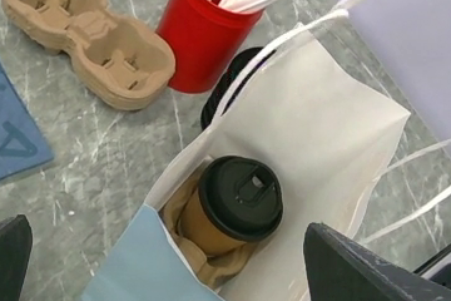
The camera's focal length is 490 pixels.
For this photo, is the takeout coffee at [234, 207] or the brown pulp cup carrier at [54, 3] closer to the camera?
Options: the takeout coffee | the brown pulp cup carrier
the takeout coffee
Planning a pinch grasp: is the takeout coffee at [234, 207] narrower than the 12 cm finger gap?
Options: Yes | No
Yes
